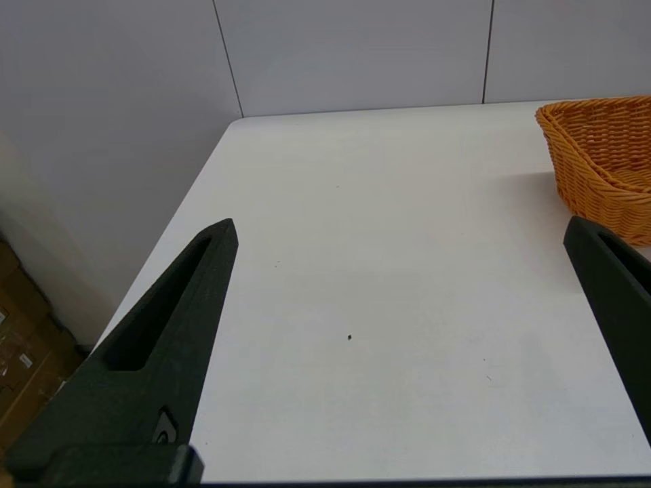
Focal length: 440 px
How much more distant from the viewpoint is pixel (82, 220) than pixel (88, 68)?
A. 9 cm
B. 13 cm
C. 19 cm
C

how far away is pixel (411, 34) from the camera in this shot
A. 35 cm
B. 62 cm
B

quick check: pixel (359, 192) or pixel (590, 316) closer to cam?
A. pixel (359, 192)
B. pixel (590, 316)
B

